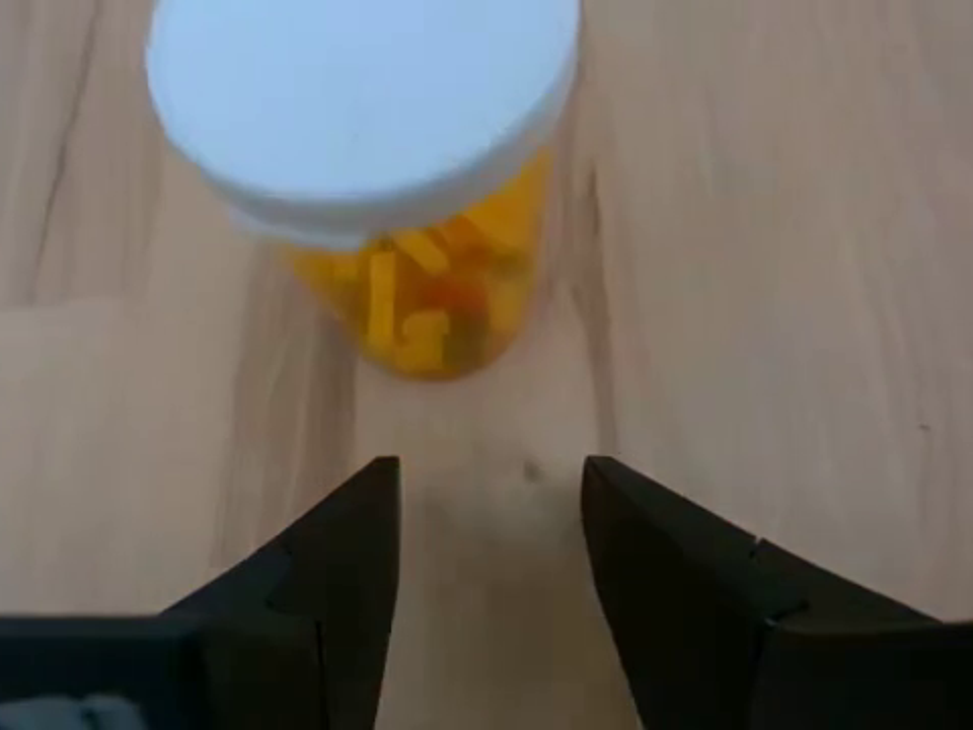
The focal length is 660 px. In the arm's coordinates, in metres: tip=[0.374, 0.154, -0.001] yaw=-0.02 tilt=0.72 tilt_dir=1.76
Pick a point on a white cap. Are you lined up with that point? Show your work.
White cap: pixel (357, 112)
Where the gripper would land if lowered straight down: (494, 488)
Offset right in the picture ≈ -0.008 m
Offset up in the picture ≈ 0.027 m
Picture right, in the arm's axes = (cos(yaw), sin(yaw)) = (cos(-0.02), sin(-0.02)) = (1.000, -0.020)
Picture up, in the arm's axes = (-sin(yaw), cos(yaw)) = (0.020, 1.000)
Move = offset right × picture right + offset up × picture up = -0.008 × (1.000, -0.020) + 0.027 × (0.020, 1.000) = (-0.007, 0.027) m
Target = tip + move = (0.374, 0.154) + (-0.007, 0.027) = (0.367, 0.181) m
Distance to move = √((-0.007)² + 0.027²) = 0.028 m
Lined up (within 0.02 m)? 0.028 ≥ 0.02, so no
